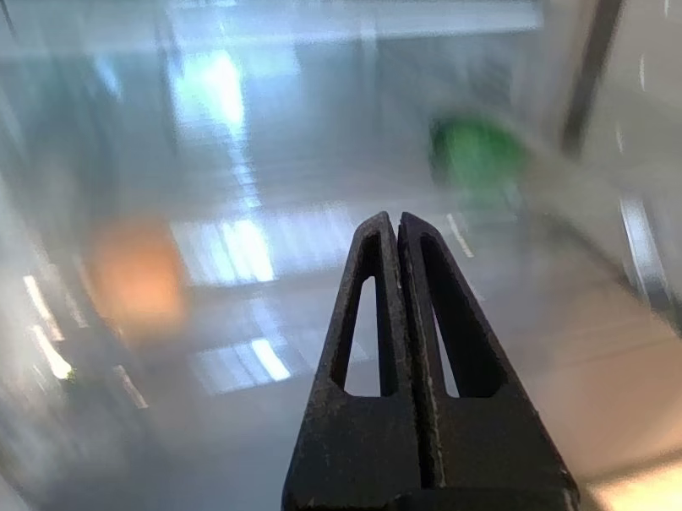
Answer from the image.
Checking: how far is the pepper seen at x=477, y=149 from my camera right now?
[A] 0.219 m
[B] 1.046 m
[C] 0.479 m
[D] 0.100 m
[C]
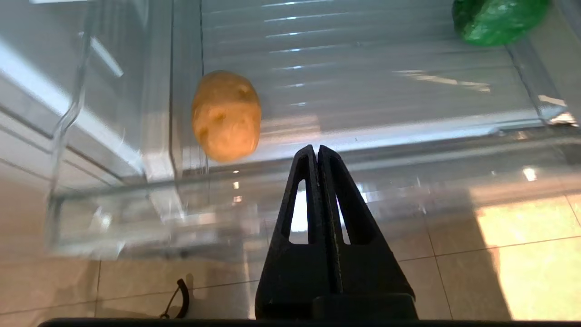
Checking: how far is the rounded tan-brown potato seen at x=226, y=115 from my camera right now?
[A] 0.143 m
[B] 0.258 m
[B]
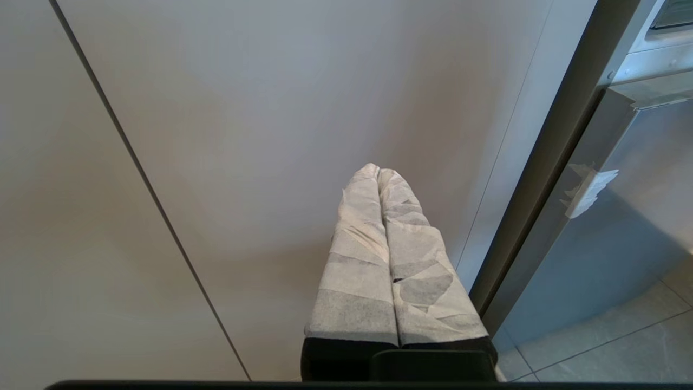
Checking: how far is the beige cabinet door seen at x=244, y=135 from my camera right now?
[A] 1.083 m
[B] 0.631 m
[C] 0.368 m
[C]
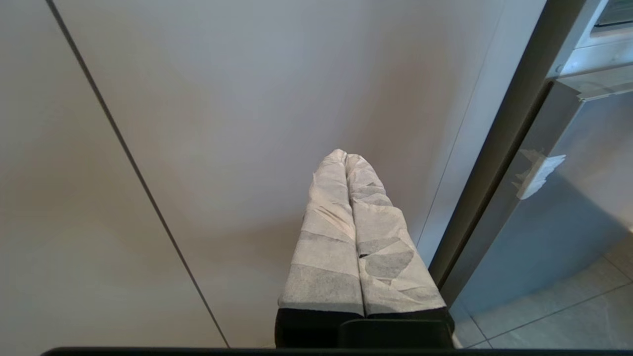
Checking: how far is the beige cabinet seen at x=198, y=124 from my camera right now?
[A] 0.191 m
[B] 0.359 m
[B]
